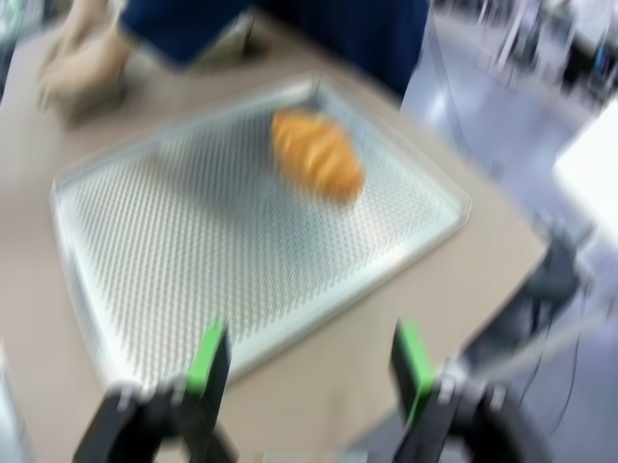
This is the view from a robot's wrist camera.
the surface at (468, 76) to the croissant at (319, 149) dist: 272.1 centimeters
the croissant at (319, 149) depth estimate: 35.8 centimeters
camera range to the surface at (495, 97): 232.0 centimeters
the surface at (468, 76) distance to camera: 242.8 centimeters
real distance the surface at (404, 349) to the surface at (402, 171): 32.3 centimeters
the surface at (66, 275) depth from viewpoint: 29.4 centimeters
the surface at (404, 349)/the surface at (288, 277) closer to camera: the surface at (404, 349)
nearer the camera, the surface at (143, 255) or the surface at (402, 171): the surface at (143, 255)
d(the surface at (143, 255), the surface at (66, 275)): 8.9 centimeters
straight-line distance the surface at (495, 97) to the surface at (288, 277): 273.9 centimeters
